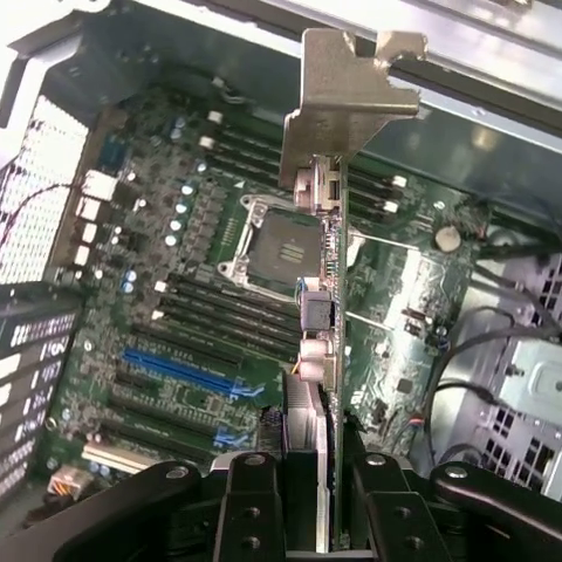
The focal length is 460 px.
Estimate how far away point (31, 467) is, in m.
0.363
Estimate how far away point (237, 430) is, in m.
0.368
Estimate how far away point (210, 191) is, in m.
0.360
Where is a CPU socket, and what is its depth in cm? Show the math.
Pixel: (279, 251)
Edge pixels: (260, 293), (290, 203)
Size in the image = sqrt((290 - 260)^2 + (293 - 203)^2) = 95 px
True size: about 7.4 cm
Distance = focal length * true size / size in the image = 460 * 7.4 / 95 = 35.8 cm
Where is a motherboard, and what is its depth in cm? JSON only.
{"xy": [196, 264], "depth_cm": 36.2}
